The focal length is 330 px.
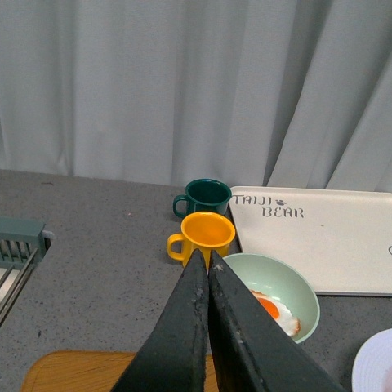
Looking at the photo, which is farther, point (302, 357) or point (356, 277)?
point (356, 277)

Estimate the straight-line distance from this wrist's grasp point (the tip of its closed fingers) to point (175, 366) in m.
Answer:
0.046

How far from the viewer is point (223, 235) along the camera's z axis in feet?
1.572

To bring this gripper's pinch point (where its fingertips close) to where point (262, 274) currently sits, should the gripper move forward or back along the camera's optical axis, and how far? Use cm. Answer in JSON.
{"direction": "forward", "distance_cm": 33.9}

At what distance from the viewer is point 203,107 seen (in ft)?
1.974

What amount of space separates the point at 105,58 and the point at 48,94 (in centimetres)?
13.6

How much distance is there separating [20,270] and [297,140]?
0.541 metres

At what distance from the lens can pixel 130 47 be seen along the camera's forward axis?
537 millimetres

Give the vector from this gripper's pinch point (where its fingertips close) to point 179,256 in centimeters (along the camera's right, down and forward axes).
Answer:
(-2.7, 7.0, 37.6)

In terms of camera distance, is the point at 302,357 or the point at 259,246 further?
the point at 259,246

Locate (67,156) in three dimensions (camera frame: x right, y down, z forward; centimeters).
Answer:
(-27.3, -8.4, 67.1)

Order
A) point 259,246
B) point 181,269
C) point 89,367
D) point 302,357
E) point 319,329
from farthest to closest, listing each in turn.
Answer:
point 259,246 → point 181,269 → point 319,329 → point 89,367 → point 302,357

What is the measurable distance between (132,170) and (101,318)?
1.125 feet

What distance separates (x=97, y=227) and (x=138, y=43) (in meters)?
0.314

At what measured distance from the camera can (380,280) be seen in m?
0.511

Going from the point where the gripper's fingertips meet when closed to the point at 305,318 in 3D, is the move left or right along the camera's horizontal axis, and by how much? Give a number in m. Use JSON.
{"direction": "right", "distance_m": 0.126}

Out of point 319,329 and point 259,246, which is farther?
point 259,246

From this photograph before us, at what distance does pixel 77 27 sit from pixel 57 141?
227 mm

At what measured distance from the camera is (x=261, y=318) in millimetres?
71

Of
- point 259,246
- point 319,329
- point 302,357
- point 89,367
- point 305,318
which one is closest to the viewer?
point 302,357

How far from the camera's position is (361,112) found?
2.022ft

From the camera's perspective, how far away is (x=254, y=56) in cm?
54.3

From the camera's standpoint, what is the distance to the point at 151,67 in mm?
554

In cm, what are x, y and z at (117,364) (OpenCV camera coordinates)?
(-8.3, 17.9, 33.5)

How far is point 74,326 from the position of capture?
0.382 metres

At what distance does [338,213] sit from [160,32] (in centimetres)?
46.5

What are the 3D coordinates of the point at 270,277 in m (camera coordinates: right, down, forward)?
(0.098, 0.108, 0.438)
